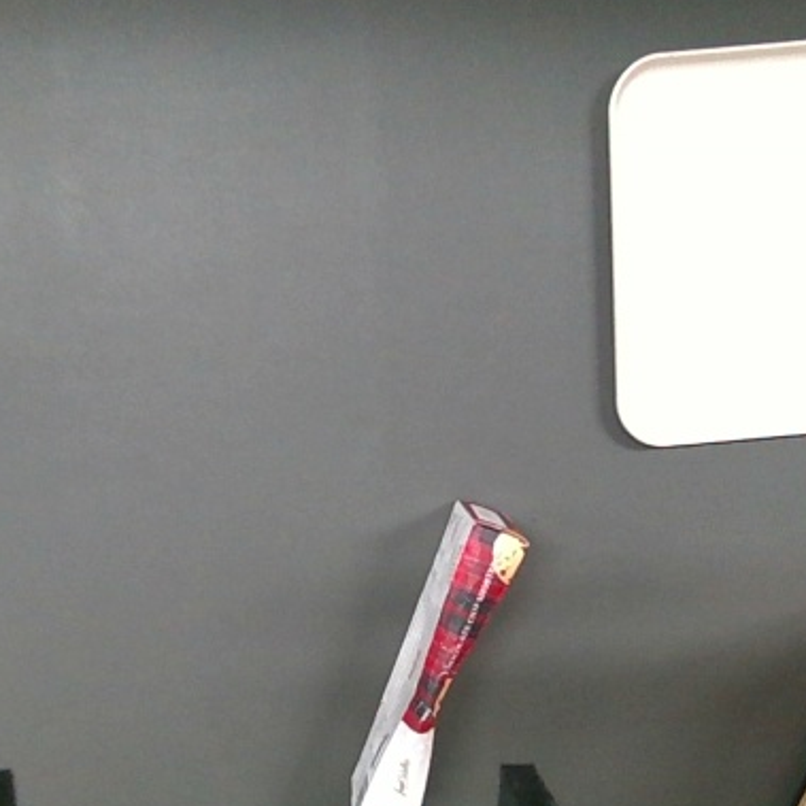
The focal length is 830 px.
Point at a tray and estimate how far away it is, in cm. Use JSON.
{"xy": [796, 241], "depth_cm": 58.2}
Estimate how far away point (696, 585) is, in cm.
62.6
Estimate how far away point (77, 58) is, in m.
0.557
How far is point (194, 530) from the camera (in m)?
0.614
